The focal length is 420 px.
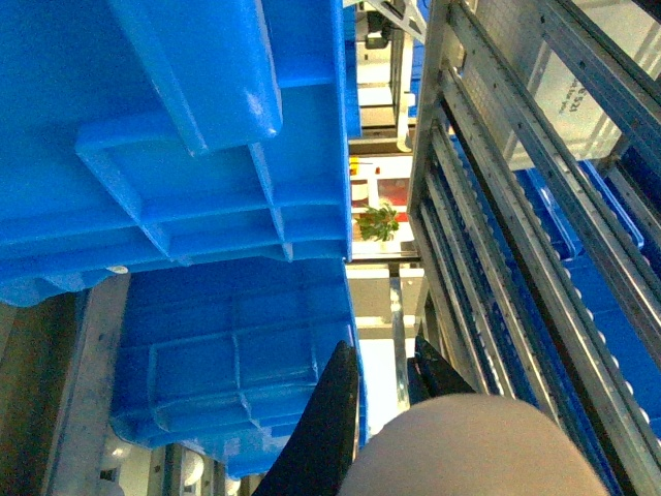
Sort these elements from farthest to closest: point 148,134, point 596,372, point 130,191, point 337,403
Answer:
point 596,372 > point 130,191 > point 148,134 > point 337,403

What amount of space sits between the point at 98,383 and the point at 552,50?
2.270 ft

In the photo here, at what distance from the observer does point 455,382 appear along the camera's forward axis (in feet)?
0.304

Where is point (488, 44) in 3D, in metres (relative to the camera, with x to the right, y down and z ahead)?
(0.279, -0.416, 0.788)

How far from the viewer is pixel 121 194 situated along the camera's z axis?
0.135 metres

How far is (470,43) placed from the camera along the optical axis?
2.733ft

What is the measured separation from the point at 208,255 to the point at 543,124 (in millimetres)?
620

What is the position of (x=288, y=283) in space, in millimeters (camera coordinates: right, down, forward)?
(-39, 16, 306)

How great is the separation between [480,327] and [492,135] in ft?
1.437

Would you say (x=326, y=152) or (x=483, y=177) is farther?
(x=483, y=177)

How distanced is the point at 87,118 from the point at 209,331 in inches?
7.93

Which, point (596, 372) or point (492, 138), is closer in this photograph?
point (596, 372)

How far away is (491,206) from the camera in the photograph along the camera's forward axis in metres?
0.886

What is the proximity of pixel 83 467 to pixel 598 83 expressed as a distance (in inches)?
23.32

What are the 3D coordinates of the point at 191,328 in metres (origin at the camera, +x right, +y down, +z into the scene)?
(-0.106, 0.047, 0.293)

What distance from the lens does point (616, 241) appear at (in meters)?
0.501

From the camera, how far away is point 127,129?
0.112 metres

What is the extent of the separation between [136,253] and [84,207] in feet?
0.101

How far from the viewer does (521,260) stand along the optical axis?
0.778 metres

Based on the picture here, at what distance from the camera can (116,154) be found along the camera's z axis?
0.420 feet

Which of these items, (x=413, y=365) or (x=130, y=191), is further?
(x=130, y=191)

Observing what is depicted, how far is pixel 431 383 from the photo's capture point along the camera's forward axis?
3.58 inches

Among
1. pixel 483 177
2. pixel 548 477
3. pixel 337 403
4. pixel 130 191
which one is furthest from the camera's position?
pixel 483 177
